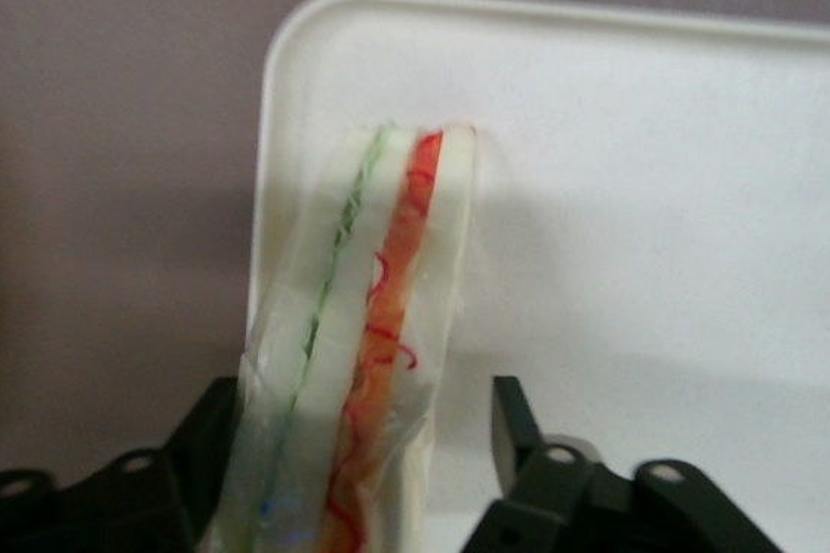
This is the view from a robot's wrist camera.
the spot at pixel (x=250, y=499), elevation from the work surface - 9.0 centimetres
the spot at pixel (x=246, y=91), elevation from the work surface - 0.0 centimetres
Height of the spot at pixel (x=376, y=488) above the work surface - 7.8 centimetres
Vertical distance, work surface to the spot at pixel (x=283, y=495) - 8.7 centimetres
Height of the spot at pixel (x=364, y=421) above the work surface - 7.3 centimetres
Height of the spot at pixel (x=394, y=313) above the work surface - 5.1 centimetres
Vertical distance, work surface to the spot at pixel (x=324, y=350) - 6.5 centimetres
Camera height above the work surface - 20.5 centimetres
